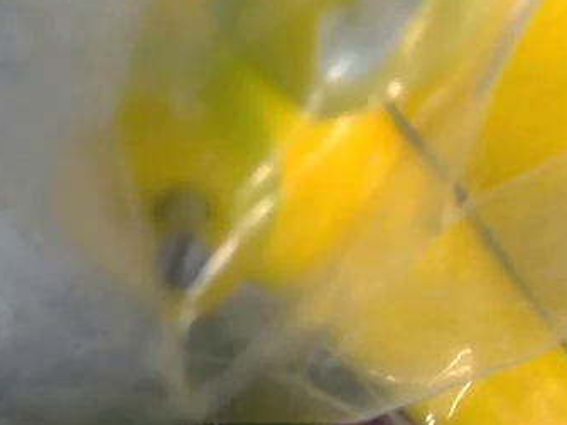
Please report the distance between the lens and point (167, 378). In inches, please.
4.1 inches
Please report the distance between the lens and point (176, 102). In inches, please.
4.1 inches
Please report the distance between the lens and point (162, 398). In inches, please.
3.7 inches
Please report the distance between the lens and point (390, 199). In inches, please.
4.9 inches
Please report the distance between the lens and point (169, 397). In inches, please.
3.7 inches
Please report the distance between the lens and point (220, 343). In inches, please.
4.8 inches
